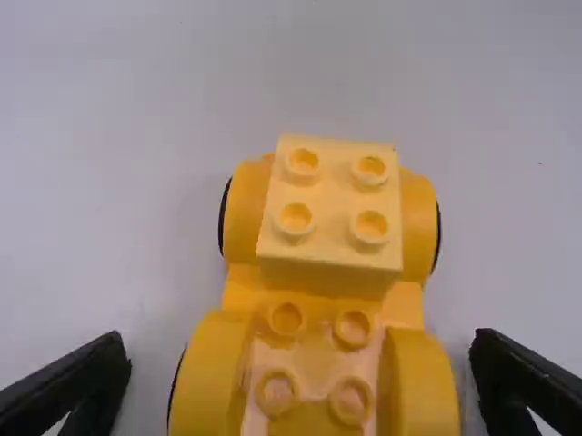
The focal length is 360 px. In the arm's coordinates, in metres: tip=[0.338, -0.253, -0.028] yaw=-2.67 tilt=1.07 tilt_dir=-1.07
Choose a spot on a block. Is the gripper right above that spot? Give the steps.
Block: pixel (332, 205)
Going straight down, the gripper lands at: (300, 350)
Gap right in the picture ≈ 0.009 m
Gap up in the picture ≈ 0.025 m
Picture right, in the arm's axes = (cos(yaw), sin(yaw)) = (cos(-2.67), sin(-2.67)) = (-0.891, -0.454)
Picture up, in the arm's axes = (-sin(yaw), cos(yaw)) = (0.454, -0.891)
Move = gap right · picture right + gap up · picture up = 0.009 · (-0.891, -0.454) + 0.025 · (0.454, -0.891) = (0.003, -0.026) m
Goal = tip + move = (0.338, -0.253) + (0.003, -0.026) = (0.341, -0.279) m
Length of the move = √(0.003² + (-0.026)²) = 0.026 m
Lined up (within 0.02 m)? 0.026 ≥ 0.02, so no
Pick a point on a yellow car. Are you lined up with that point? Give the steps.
Yellow car: pixel (219, 387)
Going straight down, the gripper lands at: (300, 350)
Gap right in the picture ≈ -0.014 m
Gap up in the picture ≈ -0.014 m
Picture right, in the arm's axes = (cos(yaw), sin(yaw)) = (cos(-2.67), sin(-2.67)) = (-0.891, -0.454)
Picture up, in the arm's axes = (-sin(yaw), cos(yaw)) = (0.454, -0.891)
Move = gap right · picture right + gap up · picture up = -0.014 · (-0.891, -0.454) + (-0.014) · (0.454, -0.891) = (0.006, 0.019) m
Goal = tip + move = (0.338, -0.253) + (0.006, 0.019) = (0.344, -0.234) m
Length of the move = √(0.006² + 0.019²) = 0.01992 m
Lined up (within 0.02 m)? 0.01992 < 0.02, so yes
